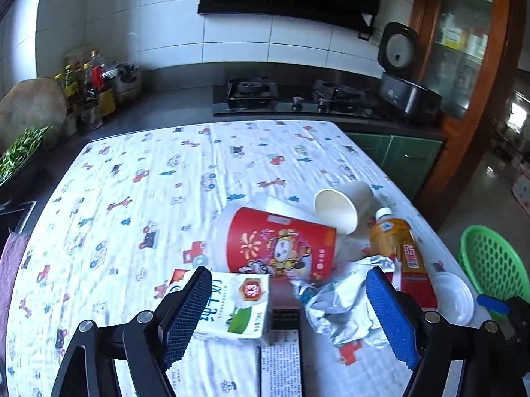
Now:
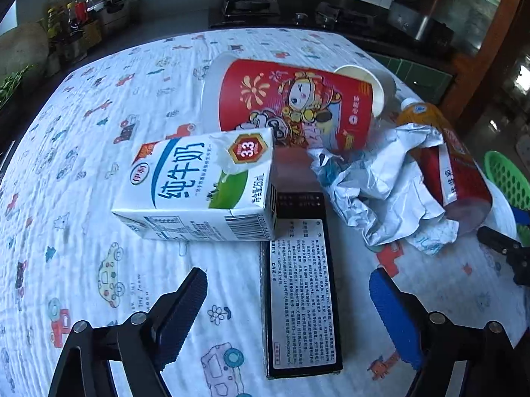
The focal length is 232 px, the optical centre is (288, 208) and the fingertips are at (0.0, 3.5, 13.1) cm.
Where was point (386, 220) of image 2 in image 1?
[347, 326]
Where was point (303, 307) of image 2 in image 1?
[282, 385]
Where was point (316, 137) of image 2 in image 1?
[295, 276]
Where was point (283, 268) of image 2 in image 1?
[270, 361]
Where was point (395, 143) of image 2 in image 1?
[355, 275]
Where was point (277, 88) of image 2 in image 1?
[266, 245]
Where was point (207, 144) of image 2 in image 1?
[224, 282]
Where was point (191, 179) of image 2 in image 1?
[214, 308]
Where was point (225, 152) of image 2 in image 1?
[236, 290]
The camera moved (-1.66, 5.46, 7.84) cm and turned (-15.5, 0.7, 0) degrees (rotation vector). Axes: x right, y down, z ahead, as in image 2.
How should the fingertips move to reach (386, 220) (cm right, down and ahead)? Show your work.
In image 1: (347, 326)
Lens distortion: noticeable, but triangulation still works here
Corrected for the turn = (347, 326) rotated by (15.5, -0.7, 0) degrees = (339, 255)
Parallax in x = 339 - 386 = -47 px
Pixels from centre = 339 - 288 = 51 px
Depth = (focal length * move right - pixels from centre * move ahead) / parallax = (232 * (-1.66) - 51 * 7.84) / (-47) = (-385.12 - 399.84) / (-47) = -784.96 / (-47) = 16.7 cm
Right of the camera: about 7.5 cm
Down from the camera: about 0.9 cm
Offset = (right, down, depth) - fingertips = (7.5, 0.9, 16.7) - (0.0, 3.5, 13.1) = (7.5, -2.6, 3.6) cm
Between the fingers? no
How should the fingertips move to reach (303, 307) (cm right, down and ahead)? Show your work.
In image 1: (282, 385)
Lens distortion: too large to triangulate
Depth by eye: about 12.6 cm
Right of the camera: about 0.9 cm
Down from the camera: about 5.8 cm
Offset = (right, down, depth) - fingertips = (0.9, 5.8, 12.6) - (0.0, 3.5, 13.1) = (0.9, 2.3, -0.5) cm
Between the fingers? no
